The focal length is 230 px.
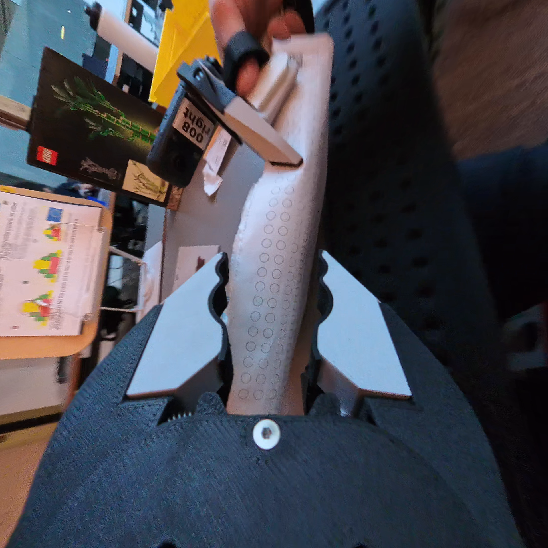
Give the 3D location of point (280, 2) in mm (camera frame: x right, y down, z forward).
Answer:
(5, -203, 172)

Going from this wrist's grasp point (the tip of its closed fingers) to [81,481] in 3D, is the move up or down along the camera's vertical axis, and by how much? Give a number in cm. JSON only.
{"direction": "down", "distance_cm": 5.7}

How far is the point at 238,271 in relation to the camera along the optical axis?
14.0cm

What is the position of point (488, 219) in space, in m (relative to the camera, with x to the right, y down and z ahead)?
(0.235, -0.059, 0.252)

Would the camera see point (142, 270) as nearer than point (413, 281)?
No

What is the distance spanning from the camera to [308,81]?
0.16 meters

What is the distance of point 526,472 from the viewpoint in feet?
0.39

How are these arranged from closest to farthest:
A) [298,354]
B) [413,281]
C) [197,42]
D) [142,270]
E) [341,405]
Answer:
[341,405] < [413,281] < [298,354] < [197,42] < [142,270]

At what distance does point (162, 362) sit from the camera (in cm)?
7.0

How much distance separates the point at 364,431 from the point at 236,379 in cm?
9.2

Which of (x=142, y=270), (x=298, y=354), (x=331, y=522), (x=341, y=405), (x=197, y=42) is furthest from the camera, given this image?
(x=142, y=270)

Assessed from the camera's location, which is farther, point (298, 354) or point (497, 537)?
point (298, 354)

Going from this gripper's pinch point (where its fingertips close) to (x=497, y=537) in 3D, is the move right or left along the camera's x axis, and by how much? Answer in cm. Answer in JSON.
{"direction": "right", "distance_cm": 4.0}

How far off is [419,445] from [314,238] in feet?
0.43

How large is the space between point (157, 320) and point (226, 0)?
0.21m

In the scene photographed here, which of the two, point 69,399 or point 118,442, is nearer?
point 118,442

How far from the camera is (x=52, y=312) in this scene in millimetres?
459

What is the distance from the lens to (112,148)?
466 mm

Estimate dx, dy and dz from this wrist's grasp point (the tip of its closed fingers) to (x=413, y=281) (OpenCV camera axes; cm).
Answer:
(10.1, 2.0, 1.2)

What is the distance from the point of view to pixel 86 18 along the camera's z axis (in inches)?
157.96

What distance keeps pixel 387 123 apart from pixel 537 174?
17.5cm

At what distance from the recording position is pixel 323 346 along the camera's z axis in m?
0.07

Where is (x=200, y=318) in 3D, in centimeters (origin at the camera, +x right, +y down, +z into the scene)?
(-2.7, 1.7, 8.5)

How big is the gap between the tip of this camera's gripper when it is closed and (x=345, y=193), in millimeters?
111

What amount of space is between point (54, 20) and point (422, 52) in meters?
6.47

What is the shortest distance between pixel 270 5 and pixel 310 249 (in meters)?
0.18

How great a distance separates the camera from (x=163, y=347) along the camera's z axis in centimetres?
7.4
